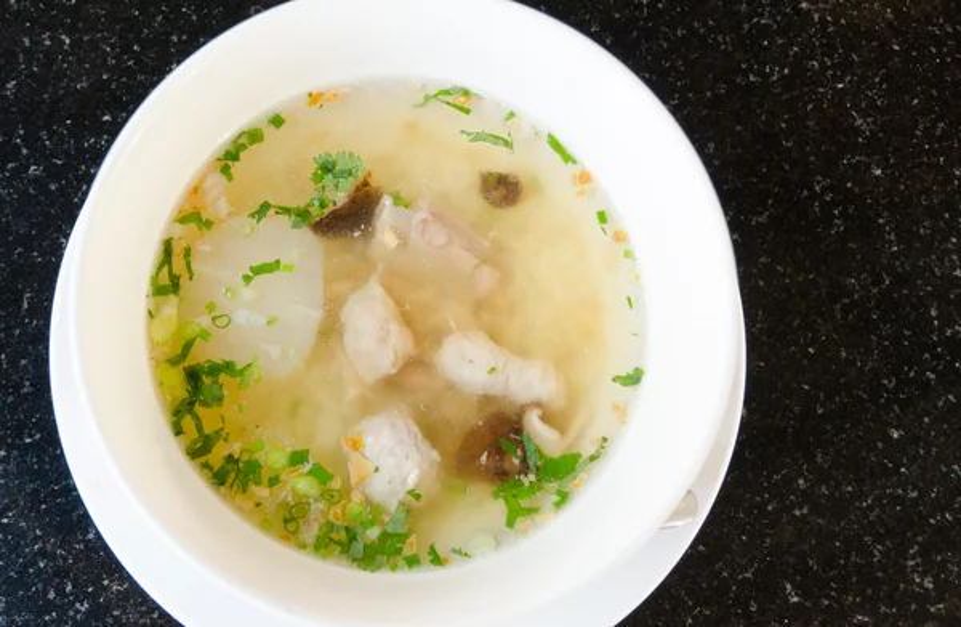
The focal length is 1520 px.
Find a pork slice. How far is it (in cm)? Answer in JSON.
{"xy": [495, 369], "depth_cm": 38.9}
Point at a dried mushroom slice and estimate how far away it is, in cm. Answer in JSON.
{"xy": [351, 212], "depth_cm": 39.2}
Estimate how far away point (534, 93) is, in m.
0.381
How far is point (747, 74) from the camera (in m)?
0.424
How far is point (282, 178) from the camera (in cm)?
39.2
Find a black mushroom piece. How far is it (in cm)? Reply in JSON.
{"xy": [490, 449], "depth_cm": 38.9}
